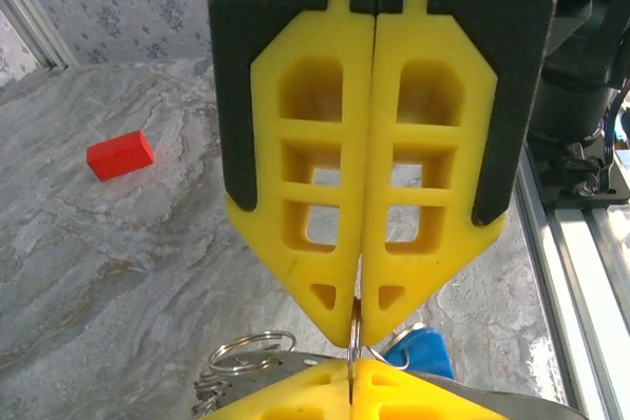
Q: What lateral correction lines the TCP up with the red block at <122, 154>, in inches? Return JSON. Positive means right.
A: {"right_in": -9.6}
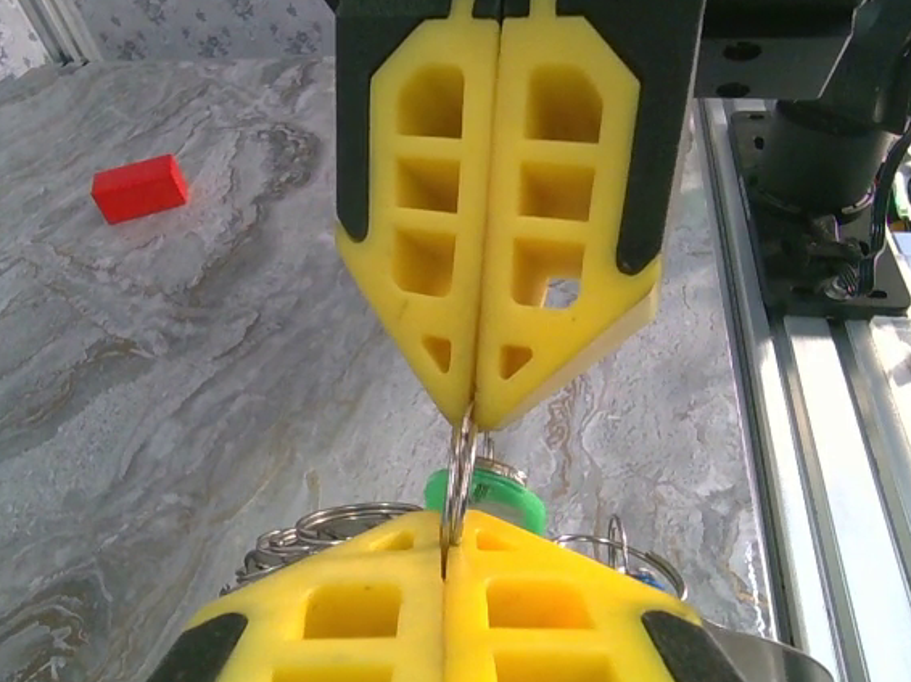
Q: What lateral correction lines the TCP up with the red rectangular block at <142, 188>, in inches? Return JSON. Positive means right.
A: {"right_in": -8.6}
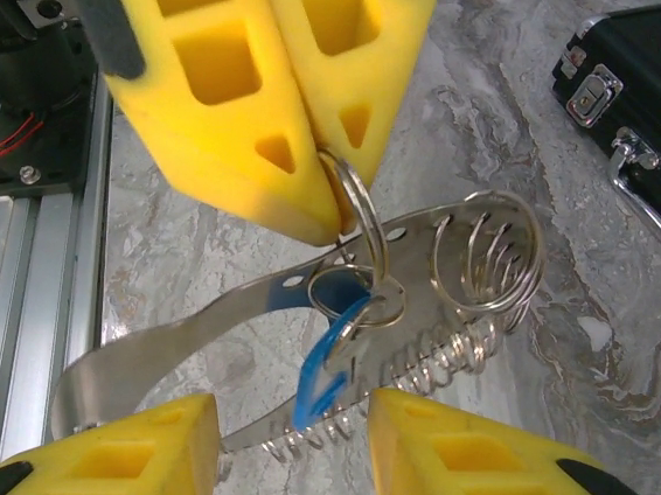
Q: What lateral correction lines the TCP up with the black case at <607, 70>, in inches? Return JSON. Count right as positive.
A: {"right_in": 8.7}
